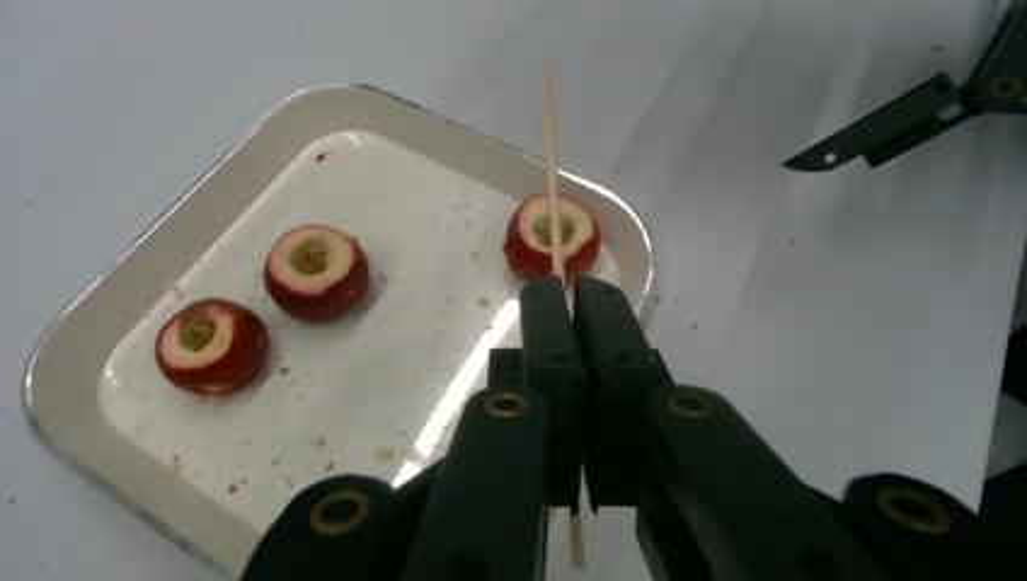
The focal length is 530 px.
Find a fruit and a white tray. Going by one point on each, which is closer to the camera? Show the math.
Fruit: at (211, 340), depth ≈ 15.2 cm
White tray: at (354, 163), depth ≈ 20.3 cm
Compare the depths: 15.2 < 20.3
Closer: fruit
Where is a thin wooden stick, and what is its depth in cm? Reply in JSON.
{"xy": [553, 194], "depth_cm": 14.9}
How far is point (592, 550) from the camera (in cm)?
14.5
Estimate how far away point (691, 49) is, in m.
0.24
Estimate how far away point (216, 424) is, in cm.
15.8
